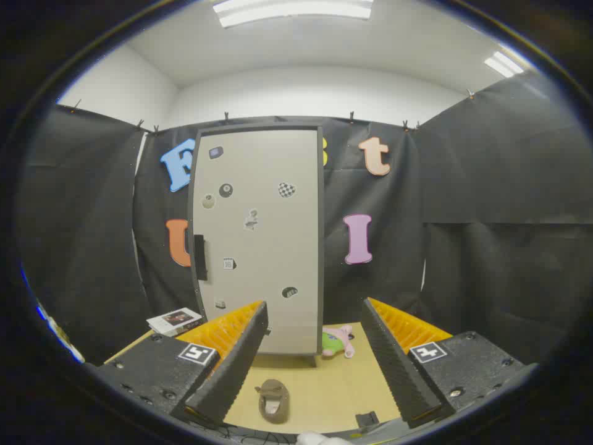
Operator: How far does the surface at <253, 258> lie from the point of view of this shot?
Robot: Estimated at 45.4 centimeters.
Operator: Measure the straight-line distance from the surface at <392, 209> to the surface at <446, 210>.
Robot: The distance is about 35.3 centimeters.
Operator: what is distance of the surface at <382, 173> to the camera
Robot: The camera is 108.2 centimeters from the surface at <382, 173>.
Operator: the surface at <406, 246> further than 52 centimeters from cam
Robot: Yes.
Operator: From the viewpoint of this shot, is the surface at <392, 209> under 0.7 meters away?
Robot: No.
